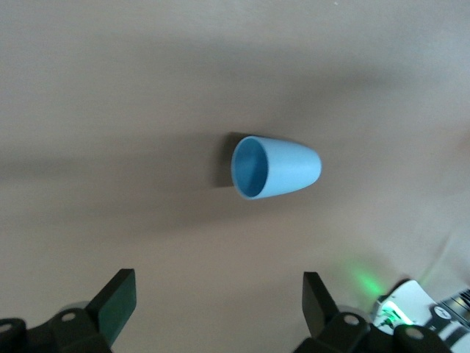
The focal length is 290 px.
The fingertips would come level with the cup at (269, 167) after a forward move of 0.165 meters.
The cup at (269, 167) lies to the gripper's right.
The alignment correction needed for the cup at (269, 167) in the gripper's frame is 0.047 meters to the right and 0.062 meters up.
